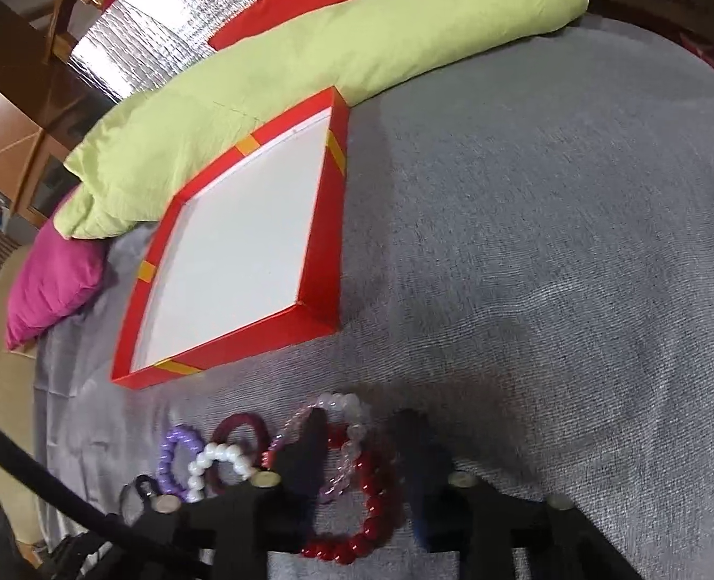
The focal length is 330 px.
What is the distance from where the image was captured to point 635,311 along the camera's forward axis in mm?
93

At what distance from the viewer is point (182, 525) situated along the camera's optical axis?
0.055m

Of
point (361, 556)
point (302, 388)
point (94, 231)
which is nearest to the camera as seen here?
point (361, 556)

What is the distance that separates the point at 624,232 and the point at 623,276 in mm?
25

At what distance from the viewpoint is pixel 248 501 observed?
0.214 ft

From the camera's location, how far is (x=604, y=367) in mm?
90

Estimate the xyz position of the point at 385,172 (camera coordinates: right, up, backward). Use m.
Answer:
(0.019, 0.080, -0.214)

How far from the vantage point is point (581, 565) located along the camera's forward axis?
37 millimetres

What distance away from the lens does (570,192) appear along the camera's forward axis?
0.135m

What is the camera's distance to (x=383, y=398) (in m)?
0.128

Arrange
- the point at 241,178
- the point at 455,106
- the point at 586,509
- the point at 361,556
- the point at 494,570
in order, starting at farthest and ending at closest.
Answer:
the point at 241,178 → the point at 455,106 → the point at 361,556 → the point at 586,509 → the point at 494,570

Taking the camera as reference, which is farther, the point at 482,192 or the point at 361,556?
the point at 482,192

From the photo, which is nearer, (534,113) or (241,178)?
(534,113)

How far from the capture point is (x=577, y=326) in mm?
103

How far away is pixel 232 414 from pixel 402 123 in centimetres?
24.5

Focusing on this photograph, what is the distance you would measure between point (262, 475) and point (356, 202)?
0.173 metres

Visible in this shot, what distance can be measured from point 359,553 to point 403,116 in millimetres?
294

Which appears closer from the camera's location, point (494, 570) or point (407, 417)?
point (494, 570)

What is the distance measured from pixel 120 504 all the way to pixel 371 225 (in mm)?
315

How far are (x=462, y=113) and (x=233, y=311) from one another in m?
0.220

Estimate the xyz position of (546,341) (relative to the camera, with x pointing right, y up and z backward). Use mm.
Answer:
(71, -17, -107)

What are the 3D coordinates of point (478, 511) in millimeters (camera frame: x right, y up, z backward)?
(28, -50, -59)

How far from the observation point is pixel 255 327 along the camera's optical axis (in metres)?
0.155
